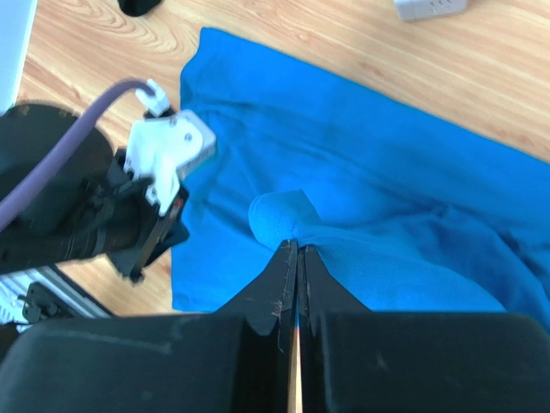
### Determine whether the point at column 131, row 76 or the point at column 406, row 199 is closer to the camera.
the point at column 406, row 199

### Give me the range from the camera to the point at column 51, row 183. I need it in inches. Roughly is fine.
8 inches

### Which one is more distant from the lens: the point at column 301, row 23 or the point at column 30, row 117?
the point at column 301, row 23

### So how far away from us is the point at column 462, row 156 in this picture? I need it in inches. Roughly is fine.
13 inches

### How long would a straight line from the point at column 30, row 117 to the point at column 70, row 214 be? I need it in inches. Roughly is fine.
2 inches

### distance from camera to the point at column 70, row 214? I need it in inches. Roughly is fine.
9 inches

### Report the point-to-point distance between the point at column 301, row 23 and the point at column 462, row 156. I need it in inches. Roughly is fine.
8 inches

